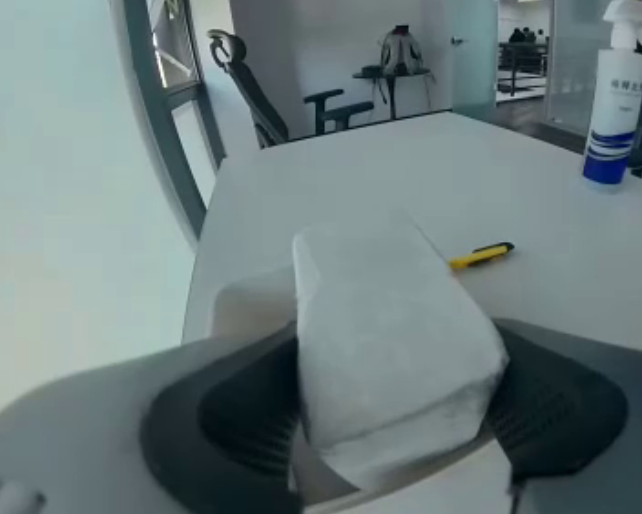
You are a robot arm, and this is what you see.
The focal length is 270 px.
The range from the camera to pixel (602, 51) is 0.148 metres.
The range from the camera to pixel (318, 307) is 0.087 metres.
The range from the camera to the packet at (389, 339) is 0.075 metres.
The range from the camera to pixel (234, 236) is 0.352 metres.
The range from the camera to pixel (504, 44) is 2.407 metres.
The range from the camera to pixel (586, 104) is 1.739 metres.
